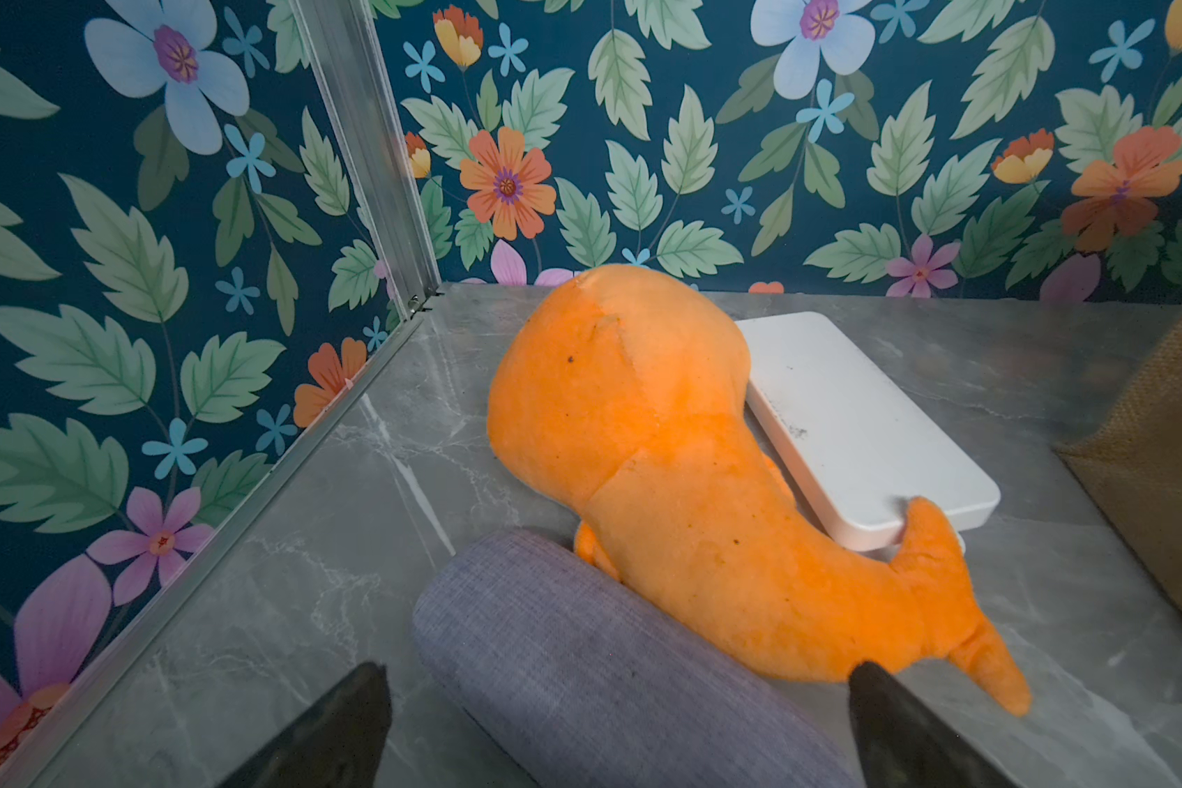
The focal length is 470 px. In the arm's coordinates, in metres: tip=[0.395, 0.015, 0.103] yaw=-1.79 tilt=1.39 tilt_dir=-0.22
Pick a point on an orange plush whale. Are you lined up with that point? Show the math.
Orange plush whale: pixel (667, 471)
Spot straight below the gripper: (630, 786)
Gap right in the image ≈ 0.015 m
Gap up in the image ≈ 0.084 m
Image right, in the arm's axes = (cos(yaw), sin(yaw)) = (cos(-1.79), sin(-1.79)) = (-0.217, -0.976)
Image up, in the arm's axes = (-sin(yaw), cos(yaw)) = (0.976, -0.217)
Move = gap right × image right + gap up × image up = 0.015 × (-0.217, -0.976) + 0.084 × (0.976, -0.217) = (0.079, -0.033) m
Target = tip + move = (0.395, 0.015) + (0.079, -0.033) = (0.474, -0.018) m
Distance to move = √(0.079² + (-0.033)²) = 0.086 m
Lined up (within 0.02 m)? 0.086 ≥ 0.02, so no
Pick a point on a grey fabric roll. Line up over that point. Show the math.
Grey fabric roll: pixel (593, 687)
Spot straight below the gripper: (630, 786)
Gap right in the image ≈ -0.012 m
Gap up in the image ≈ 0.024 m
Image right, in the arm's axes = (cos(yaw), sin(yaw)) = (cos(-1.79), sin(-1.79)) = (-0.217, -0.976)
Image up, in the arm's axes = (-sin(yaw), cos(yaw)) = (0.976, -0.217)
Move = gap right × image right + gap up × image up = -0.012 × (-0.217, -0.976) + 0.024 × (0.976, -0.217) = (0.026, 0.007) m
Target = tip + move = (0.395, 0.015) + (0.026, 0.007) = (0.421, 0.022) m
Distance to move = √(0.026² + 0.007²) = 0.027 m
Lined up before moving (within 0.02 m)? 0.027 ≥ 0.02, so no
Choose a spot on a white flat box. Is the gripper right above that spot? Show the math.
White flat box: pixel (861, 425)
Spot straight below the gripper: (630, 786)
Gap right in the image ≈ 0.103 m
Gap up in the image ≈ 0.116 m
Image right, in the arm's axes = (cos(yaw), sin(yaw)) = (cos(-1.79), sin(-1.79)) = (-0.217, -0.976)
Image up, in the arm's axes = (-sin(yaw), cos(yaw)) = (0.976, -0.217)
Move = gap right × image right + gap up × image up = 0.103 × (-0.217, -0.976) + 0.116 × (0.976, -0.217) = (0.091, -0.126) m
Target = tip + move = (0.395, 0.015) + (0.091, -0.126) = (0.486, -0.111) m
Distance to move = √(0.091² + (-0.126)²) = 0.155 m
Lined up (within 0.02 m)? 0.155 ≥ 0.02, so no
